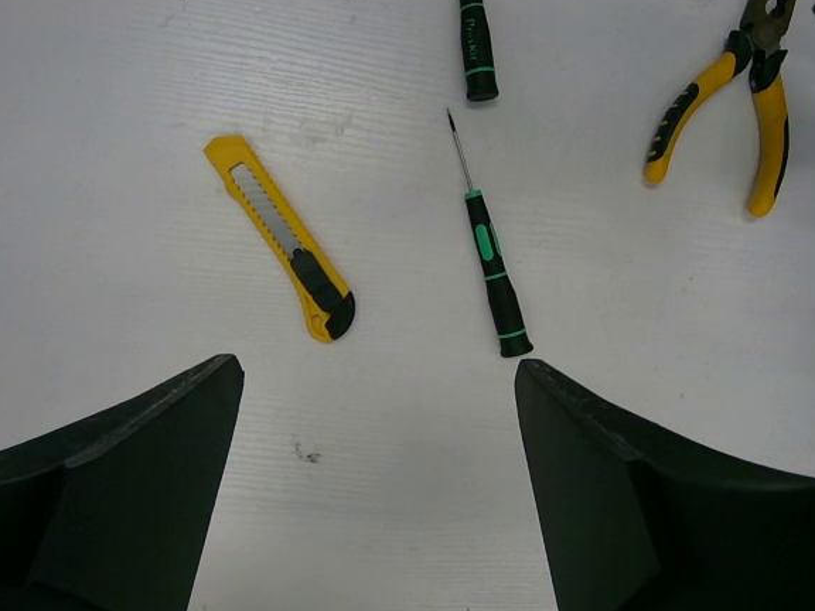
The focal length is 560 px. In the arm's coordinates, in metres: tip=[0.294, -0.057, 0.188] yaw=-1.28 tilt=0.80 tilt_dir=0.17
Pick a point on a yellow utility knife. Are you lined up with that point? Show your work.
Yellow utility knife: pixel (280, 238)
Going straight down, the gripper lands at: (354, 310)
Gap right in the image ≈ -0.041 m
Gap up in the image ≈ 0.041 m
Image right, in the arm's axes = (cos(yaw), sin(yaw)) = (cos(-1.28), sin(-1.28)) = (0.287, -0.958)
Image up, in the arm's axes = (-sin(yaw), cos(yaw)) = (0.958, 0.287)
Move = gap right × image right + gap up × image up = -0.041 × (0.287, -0.958) + 0.041 × (0.958, 0.287) = (0.028, 0.051) m
Target = tip + move = (0.294, -0.057) + (0.028, 0.051) = (0.322, -0.006) m
Distance to move = √(0.028² + 0.051²) = 0.058 m
Lined up (within 0.02 m)? 0.058 ≥ 0.02, so no
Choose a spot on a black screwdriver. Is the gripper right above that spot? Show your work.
Black screwdriver: pixel (490, 262)
Going straight down, the gripper lands at: (354, 310)
Gap right in the image ≈ 0.076 m
Gap up in the image ≈ 0.028 m
Image right, in the arm's axes = (cos(yaw), sin(yaw)) = (cos(-1.28), sin(-1.28)) = (0.287, -0.958)
Image up, in the arm's axes = (-sin(yaw), cos(yaw)) = (0.958, 0.287)
Move = gap right × image right + gap up × image up = 0.076 × (0.287, -0.958) + 0.028 × (0.958, 0.287) = (0.049, -0.065) m
Target = tip + move = (0.294, -0.057) + (0.049, -0.065) = (0.343, -0.122) m
Distance to move = √(0.049² + (-0.065)²) = 0.081 m
Lined up (within 0.02 m)? 0.081 ≥ 0.02, so no
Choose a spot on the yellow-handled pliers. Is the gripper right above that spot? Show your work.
Yellow-handled pliers: pixel (771, 125)
Going straight down, the gripper lands at: (354, 310)
Gap right in the image ≈ 0.246 m
Gap up in the image ≈ 0.109 m
Image right, in the arm's axes = (cos(yaw), sin(yaw)) = (cos(-1.28), sin(-1.28)) = (0.287, -0.958)
Image up, in the arm's axes = (-sin(yaw), cos(yaw)) = (0.958, 0.287)
Move = gap right × image right + gap up × image up = 0.246 × (0.287, -0.958) + 0.109 × (0.958, 0.287) = (0.175, -0.204) m
Target = tip + move = (0.294, -0.057) + (0.175, -0.204) = (0.469, -0.261) m
Distance to move = √(0.175² + (-0.204)²) = 0.269 m
Lined up (within 0.02 m)? 0.269 ≥ 0.02, so no
